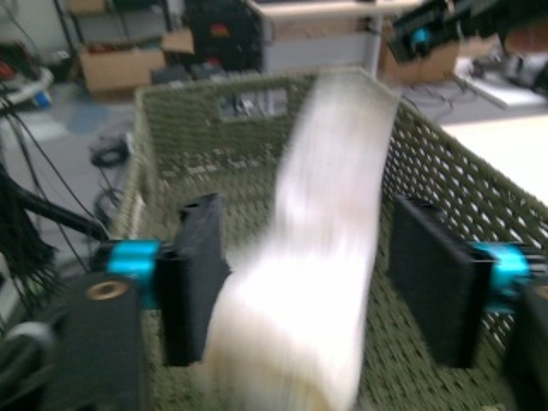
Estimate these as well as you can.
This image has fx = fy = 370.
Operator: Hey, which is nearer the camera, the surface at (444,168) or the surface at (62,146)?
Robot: surface at (444,168)
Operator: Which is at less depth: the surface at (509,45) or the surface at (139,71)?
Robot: surface at (509,45)
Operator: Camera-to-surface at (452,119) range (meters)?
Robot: 2.1
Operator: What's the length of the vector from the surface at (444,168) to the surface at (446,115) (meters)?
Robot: 2.1
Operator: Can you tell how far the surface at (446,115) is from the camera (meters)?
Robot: 2.1
